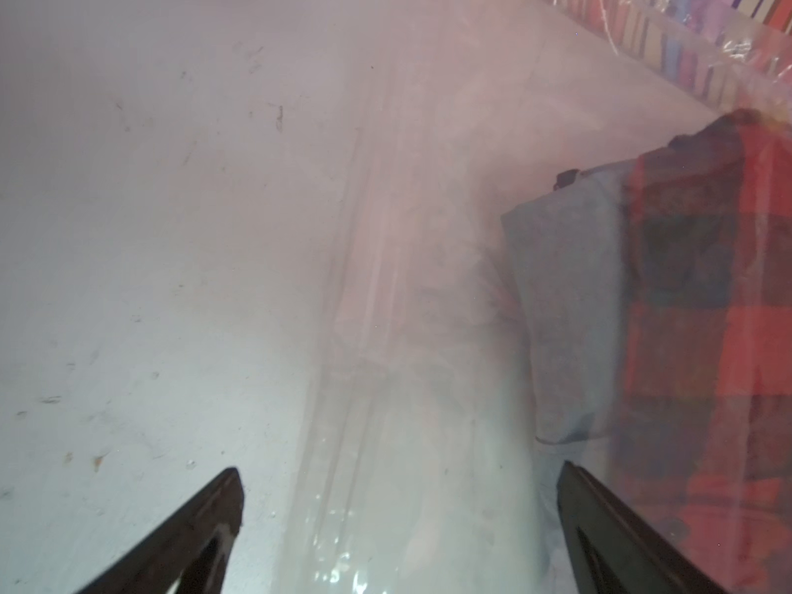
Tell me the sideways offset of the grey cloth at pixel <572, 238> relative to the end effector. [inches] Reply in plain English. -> Lining my fingers up with the grey cloth at pixel <572, 238> takes a sideways move of 3 inches right.
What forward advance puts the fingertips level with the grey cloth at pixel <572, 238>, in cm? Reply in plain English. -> Along the tool axis, the grey cloth at pixel <572, 238> sits beyond the tool tip by 10 centimetres.
